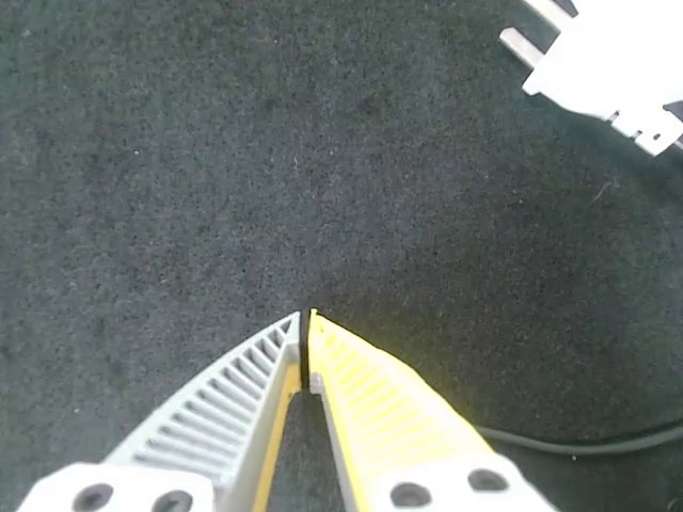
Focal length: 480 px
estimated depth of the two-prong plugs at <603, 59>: 0.123 m
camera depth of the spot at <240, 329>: 0.135 m
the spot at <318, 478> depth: 0.131 m
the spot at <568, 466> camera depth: 0.131 m
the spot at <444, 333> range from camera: 0.134 m
